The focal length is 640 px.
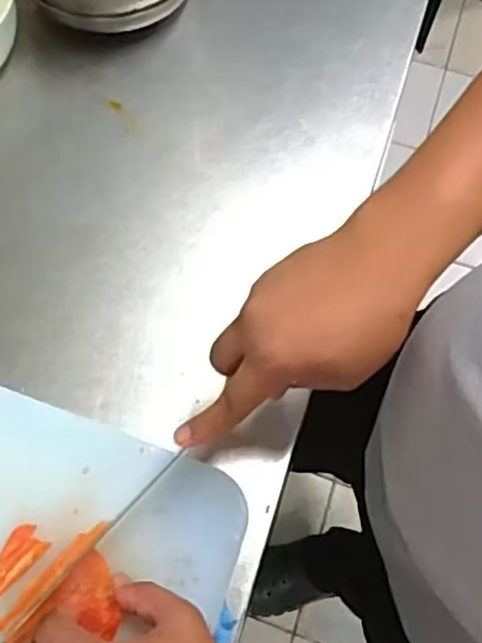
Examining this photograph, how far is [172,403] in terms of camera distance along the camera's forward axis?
1.853 ft

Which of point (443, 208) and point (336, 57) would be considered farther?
point (336, 57)

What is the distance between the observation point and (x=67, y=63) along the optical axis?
2.316 feet

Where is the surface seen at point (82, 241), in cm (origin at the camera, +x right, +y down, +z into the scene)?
(-15.6, -7.9, 61.7)

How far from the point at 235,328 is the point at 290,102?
1.229ft

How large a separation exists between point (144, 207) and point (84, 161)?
0.277 feet

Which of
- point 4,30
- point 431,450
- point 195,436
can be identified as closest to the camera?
point 431,450

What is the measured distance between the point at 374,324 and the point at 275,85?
0.42 metres

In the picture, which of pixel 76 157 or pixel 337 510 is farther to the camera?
pixel 337 510

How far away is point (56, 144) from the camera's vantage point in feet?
2.15

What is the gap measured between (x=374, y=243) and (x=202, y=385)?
0.24 m

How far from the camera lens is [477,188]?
391 millimetres

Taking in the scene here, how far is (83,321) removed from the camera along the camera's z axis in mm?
589

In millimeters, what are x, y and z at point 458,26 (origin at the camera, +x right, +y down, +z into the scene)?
(659, -904, 1979)

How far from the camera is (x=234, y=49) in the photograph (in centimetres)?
71.7

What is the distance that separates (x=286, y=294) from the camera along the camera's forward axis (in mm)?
387

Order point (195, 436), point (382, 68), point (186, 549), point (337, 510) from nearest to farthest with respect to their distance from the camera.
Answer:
point (195, 436)
point (186, 549)
point (382, 68)
point (337, 510)

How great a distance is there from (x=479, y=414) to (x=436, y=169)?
160mm

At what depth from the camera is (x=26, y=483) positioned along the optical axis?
509mm

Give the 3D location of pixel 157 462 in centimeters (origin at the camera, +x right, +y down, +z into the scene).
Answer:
(-6.8, 11.3, 52.1)

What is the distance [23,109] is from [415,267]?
0.48m

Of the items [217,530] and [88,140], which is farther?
[88,140]

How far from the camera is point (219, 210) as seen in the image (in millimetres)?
638
